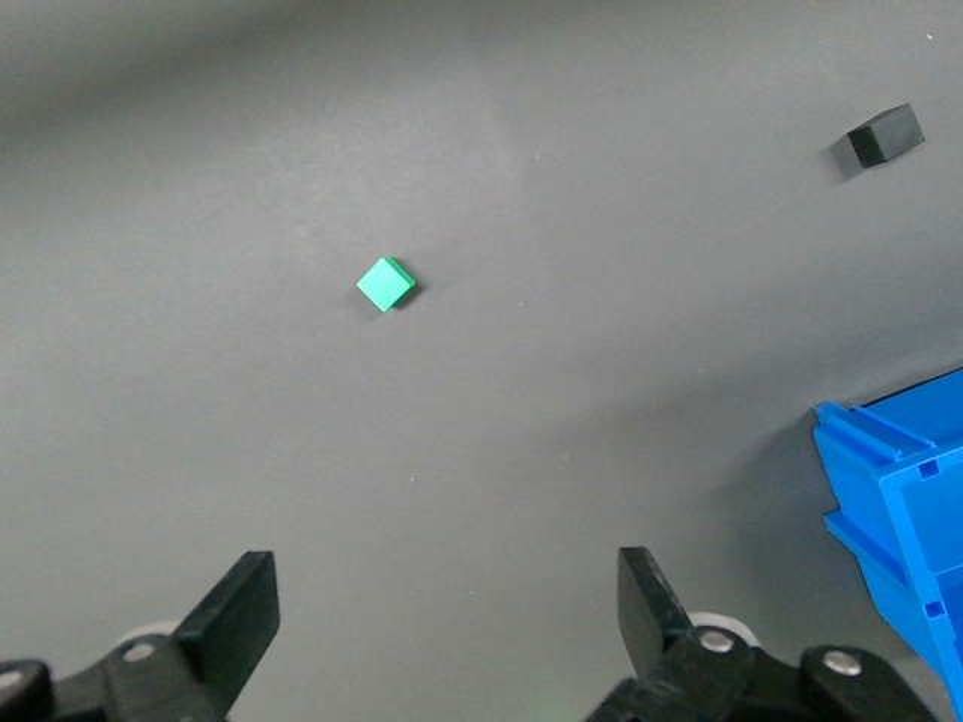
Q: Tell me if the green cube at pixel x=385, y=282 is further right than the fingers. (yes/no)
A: No
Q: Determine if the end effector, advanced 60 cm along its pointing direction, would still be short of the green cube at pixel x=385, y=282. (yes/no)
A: No
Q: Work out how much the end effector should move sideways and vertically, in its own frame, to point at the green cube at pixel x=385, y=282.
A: Left by 8.5 cm, up by 10.8 cm
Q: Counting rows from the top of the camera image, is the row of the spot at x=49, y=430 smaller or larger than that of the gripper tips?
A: Smaller
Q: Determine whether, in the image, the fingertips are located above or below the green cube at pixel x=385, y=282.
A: Below
